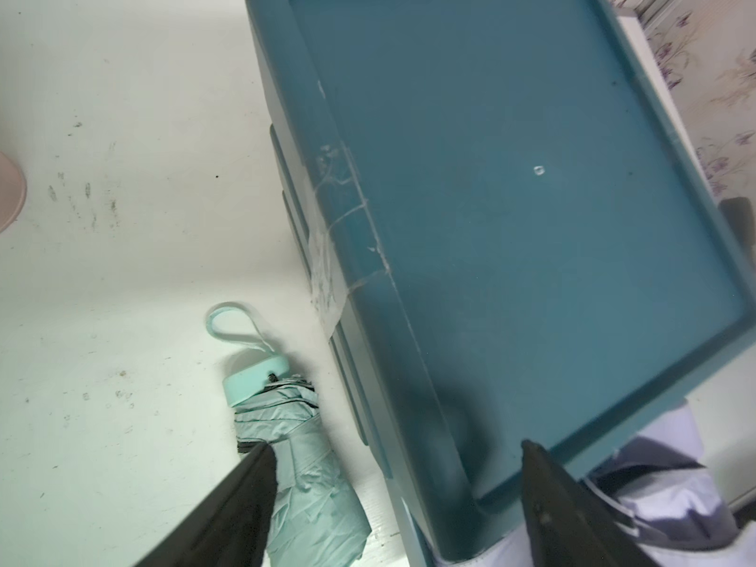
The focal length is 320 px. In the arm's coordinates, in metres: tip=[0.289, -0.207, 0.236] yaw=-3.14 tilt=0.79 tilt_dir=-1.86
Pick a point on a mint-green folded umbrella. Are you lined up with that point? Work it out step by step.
Mint-green folded umbrella: pixel (301, 466)
Spot straight below the gripper: (404, 459)
Offset right in the picture ≈ -0.030 m
Offset up in the picture ≈ -0.038 m
Picture right, in the arm's axes = (cos(yaw), sin(yaw)) = (cos(-3.14), sin(-3.14)) = (-1.000, -0.002)
Picture up, in the arm's axes = (-sin(yaw), cos(yaw)) = (0.002, -1.000)
Move = offset right · picture right + offset up · picture up = -0.030 · (-1.000, -0.002) + (-0.038) · (0.002, -1.000) = (0.030, 0.038) m
Target = tip + move = (0.289, -0.207) + (0.030, 0.038) = (0.319, -0.169) m
Distance to move = √(0.030² + 0.038²) = 0.048 m
Lined up (within 0.02 m)? 0.048 ≥ 0.02, so no
